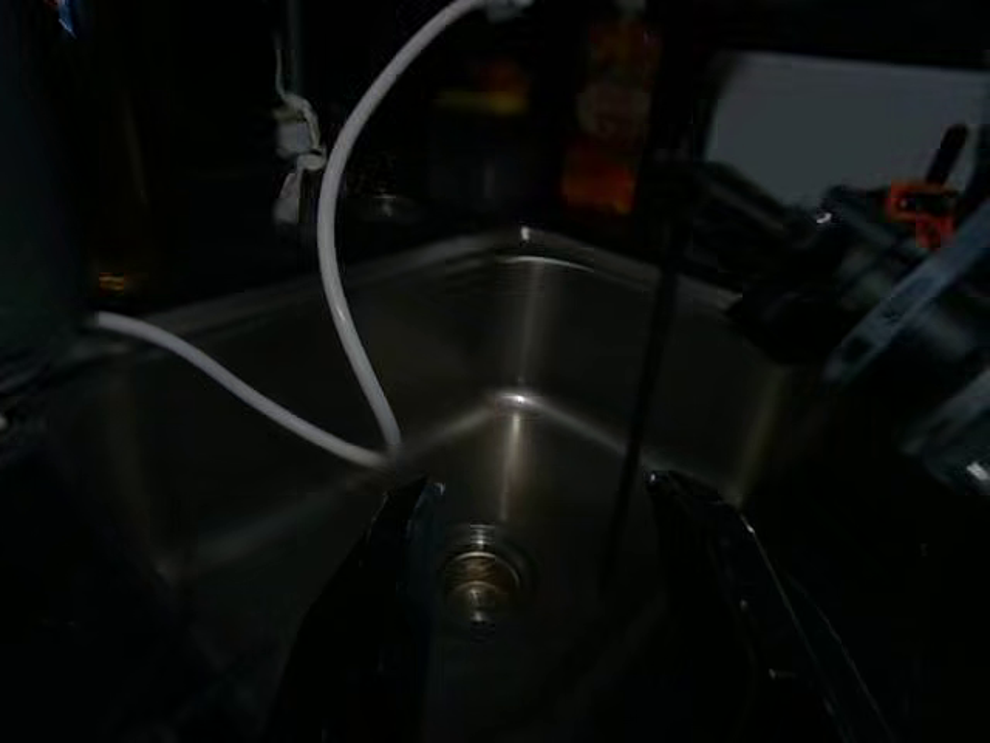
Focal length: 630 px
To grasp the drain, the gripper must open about 3.0 inches.
